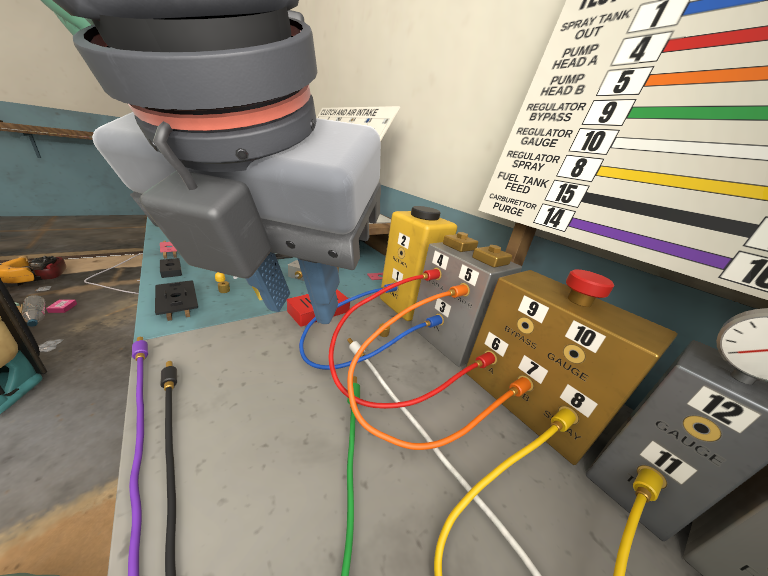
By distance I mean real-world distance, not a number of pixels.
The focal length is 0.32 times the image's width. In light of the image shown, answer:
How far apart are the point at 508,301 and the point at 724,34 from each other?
12.61 inches

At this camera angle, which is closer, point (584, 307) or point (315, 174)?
point (315, 174)

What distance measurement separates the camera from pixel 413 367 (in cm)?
41.9

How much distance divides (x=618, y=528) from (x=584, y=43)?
54.9 cm

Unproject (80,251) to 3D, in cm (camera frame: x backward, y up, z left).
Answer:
(-214.9, 28.7, 238.2)

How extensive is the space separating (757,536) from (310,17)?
1510 mm

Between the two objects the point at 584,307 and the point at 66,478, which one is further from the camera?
the point at 66,478

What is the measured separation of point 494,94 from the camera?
0.499 m

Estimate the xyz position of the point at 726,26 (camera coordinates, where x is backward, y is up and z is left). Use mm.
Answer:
(-261, 249, -327)

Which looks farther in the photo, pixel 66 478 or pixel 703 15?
pixel 66 478

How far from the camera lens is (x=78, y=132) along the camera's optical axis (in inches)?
95.25

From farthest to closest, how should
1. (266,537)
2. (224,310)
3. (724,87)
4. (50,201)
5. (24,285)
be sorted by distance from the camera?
(50,201) > (24,285) > (224,310) > (724,87) > (266,537)

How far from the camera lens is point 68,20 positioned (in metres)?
0.325

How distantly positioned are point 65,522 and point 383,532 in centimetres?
113.4

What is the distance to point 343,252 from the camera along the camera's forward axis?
120 millimetres

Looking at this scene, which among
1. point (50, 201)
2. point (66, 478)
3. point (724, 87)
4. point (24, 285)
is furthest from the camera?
point (50, 201)

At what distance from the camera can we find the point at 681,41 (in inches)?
11.16

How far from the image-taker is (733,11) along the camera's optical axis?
0.847ft

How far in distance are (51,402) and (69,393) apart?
0.051 metres

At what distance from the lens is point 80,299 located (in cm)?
163.4

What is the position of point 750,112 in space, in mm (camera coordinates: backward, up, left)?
(-249, 160, -334)

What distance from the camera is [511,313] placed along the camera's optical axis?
0.343m

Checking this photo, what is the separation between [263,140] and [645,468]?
0.396 m
